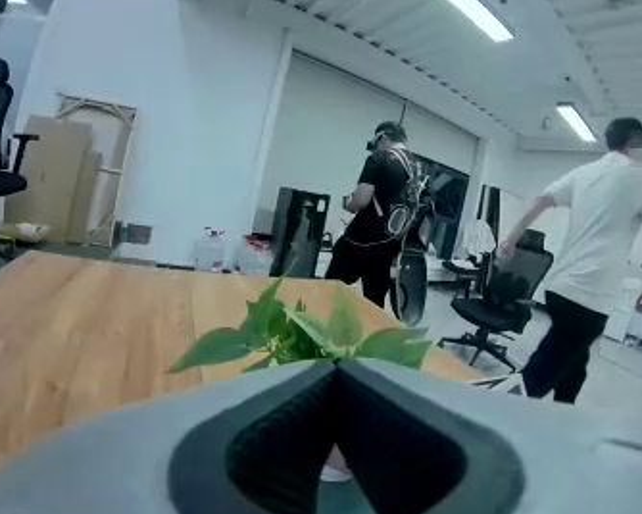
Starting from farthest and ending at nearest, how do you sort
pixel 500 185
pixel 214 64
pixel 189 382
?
1. pixel 500 185
2. pixel 214 64
3. pixel 189 382

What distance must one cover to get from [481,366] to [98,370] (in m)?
2.507

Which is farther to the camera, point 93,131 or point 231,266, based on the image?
point 231,266

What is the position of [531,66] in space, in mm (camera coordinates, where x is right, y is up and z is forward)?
(2228, 1978, 2228)

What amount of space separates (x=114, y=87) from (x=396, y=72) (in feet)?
10.212

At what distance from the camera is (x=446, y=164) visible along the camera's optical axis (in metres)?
4.171

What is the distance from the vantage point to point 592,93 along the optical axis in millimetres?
1998

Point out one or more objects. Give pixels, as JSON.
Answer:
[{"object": "plant", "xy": [295, 332]}]

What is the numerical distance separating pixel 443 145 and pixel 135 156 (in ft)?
13.343

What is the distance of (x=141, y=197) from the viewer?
2391mm

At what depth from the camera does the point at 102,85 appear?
1940 mm

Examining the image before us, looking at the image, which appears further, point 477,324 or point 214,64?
point 214,64

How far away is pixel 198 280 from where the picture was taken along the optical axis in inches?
31.86

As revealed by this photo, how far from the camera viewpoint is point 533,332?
9.873ft

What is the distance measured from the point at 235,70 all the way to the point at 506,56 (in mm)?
2796

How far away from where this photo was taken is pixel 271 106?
2.643m

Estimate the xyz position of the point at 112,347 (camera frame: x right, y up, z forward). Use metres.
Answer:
(-0.354, -0.160, 0.436)

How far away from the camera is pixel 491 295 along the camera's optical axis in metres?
2.286
